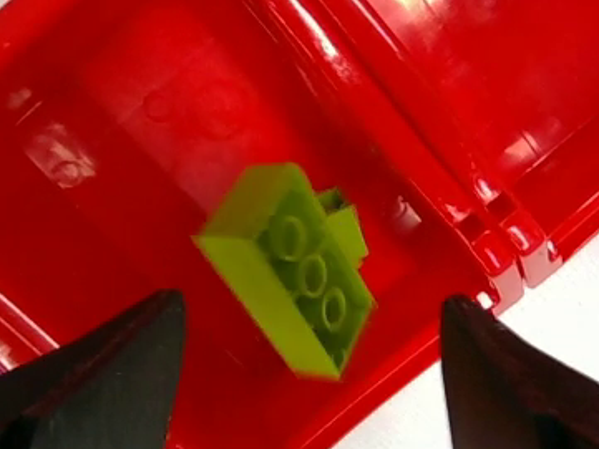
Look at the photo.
Which one is less deep in the scene, the spot at (359, 441) or the spot at (130, 27)? Use a full sentence.
Between the spot at (359, 441) and the spot at (130, 27), the lens is nearest to the spot at (130, 27).
Does the spot at (428, 197) lie farther from the camera than the spot at (478, 67)? Reply YES or NO.
NO
Distance, the spot at (428, 197) to the spot at (130, 27)? Use a full sentence.
From the spot at (428, 197) to the spot at (130, 27) it is 12.5 centimeters.
camera to the spot at (80, 222) distance pls
Use a full sentence.
The estimated depth of the spot at (80, 222) from the camera is 24.3 centimeters.
Is the spot at (511, 398) in excess of 13 centimeters from the lens? Reply YES or NO.
NO
If you stretched a string from the spot at (359, 441) straight to the spot at (233, 14), how long would it be? Use a full sentence.
A straight line from the spot at (359, 441) to the spot at (233, 14) would be 18.6 centimeters long.
Between the spot at (478, 67) and the spot at (80, 222), how far is it? Use a full sentence.
The spot at (478, 67) lies at a distance from the spot at (80, 222) of about 16.0 centimeters.
How far does the spot at (233, 14) lie from the point of view of this shot? Use a full sentence.
Along the camera's viewing axis, the spot at (233, 14) is 22.7 centimeters out.
